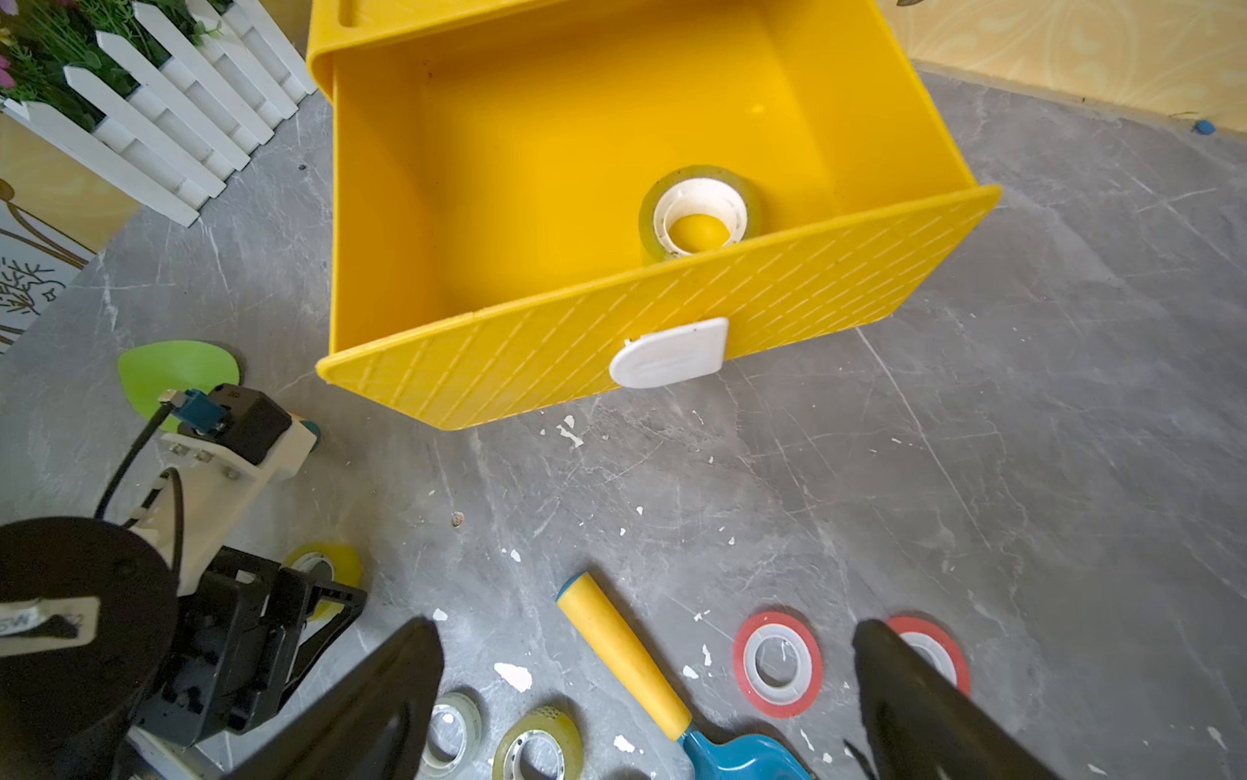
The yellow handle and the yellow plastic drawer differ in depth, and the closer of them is the yellow plastic drawer.
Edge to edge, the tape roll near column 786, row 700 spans 5 cm.
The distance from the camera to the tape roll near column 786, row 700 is 26 cm.
